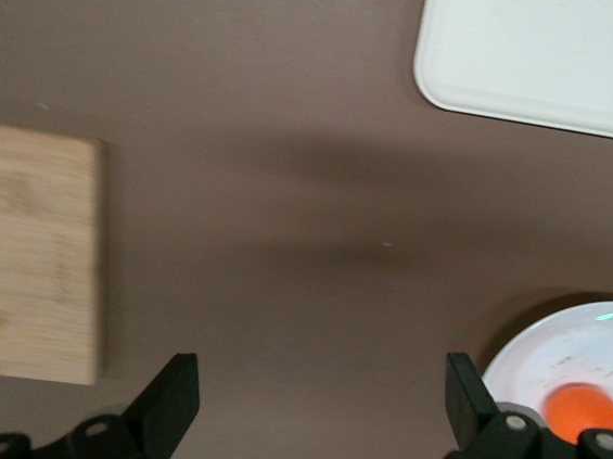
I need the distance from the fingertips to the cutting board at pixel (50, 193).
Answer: 0.307 metres
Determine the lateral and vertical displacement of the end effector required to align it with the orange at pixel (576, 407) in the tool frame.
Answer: Right 0.231 metres and down 0.157 metres
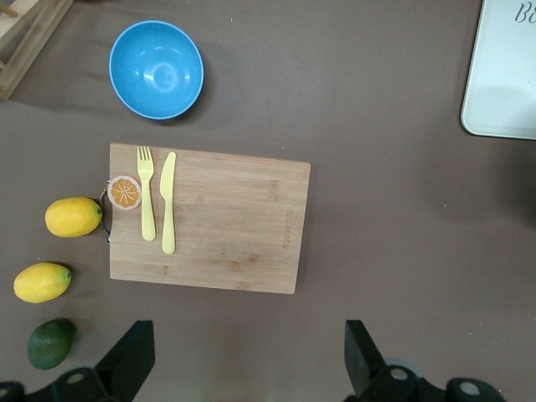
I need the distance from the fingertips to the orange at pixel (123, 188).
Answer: 0.446 metres
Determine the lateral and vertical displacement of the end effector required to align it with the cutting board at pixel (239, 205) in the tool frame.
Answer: Left 0.044 metres and up 0.026 metres
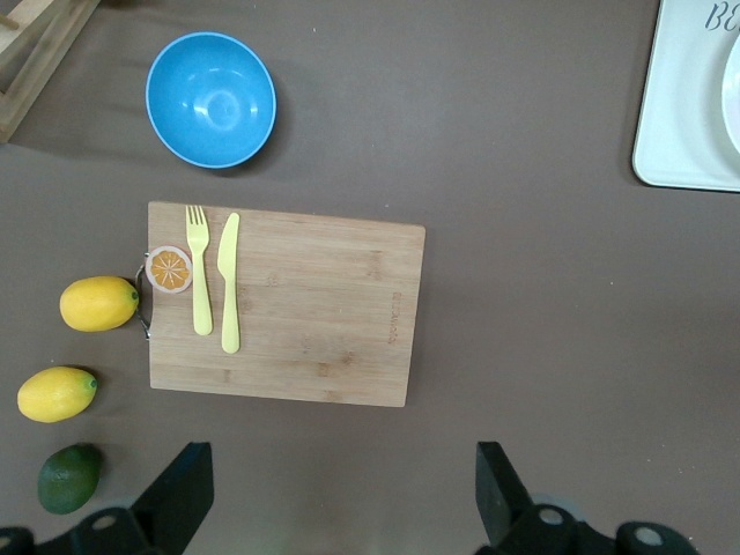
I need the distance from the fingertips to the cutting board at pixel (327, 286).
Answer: 0.393 metres
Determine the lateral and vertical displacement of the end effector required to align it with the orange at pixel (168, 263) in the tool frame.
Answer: Left 0.237 metres and up 0.053 metres
